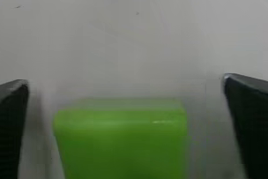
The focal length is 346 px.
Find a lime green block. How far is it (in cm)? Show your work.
Pixel: (123, 154)
Endpoints: (61, 158), (186, 158)
Size in the image = 186 − 61 = 125 px
True size ≈ 3.0 cm
Depth = focal length × true size ÷ size in the image = 346 × 3.0 ÷ 125 = 8.3 cm
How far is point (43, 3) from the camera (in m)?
0.126
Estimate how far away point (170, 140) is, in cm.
7.8
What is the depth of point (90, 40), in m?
0.115
